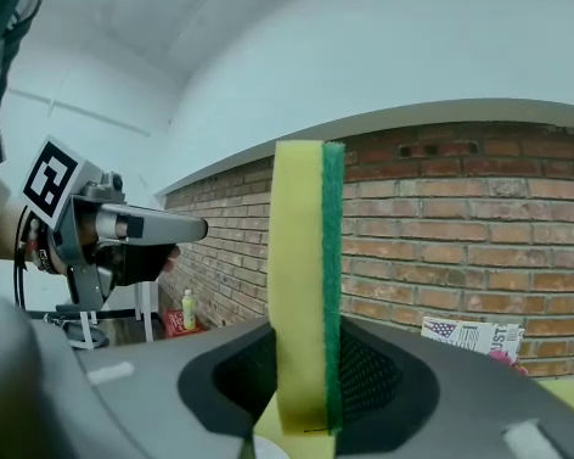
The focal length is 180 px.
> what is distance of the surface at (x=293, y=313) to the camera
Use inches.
3.5 inches
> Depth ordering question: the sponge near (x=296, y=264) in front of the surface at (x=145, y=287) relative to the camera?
yep
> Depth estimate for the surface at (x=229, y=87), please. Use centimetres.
97.6 centimetres
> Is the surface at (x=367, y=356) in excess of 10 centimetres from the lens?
nope
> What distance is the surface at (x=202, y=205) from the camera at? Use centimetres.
123.3 centimetres
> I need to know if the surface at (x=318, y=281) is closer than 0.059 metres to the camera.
nope
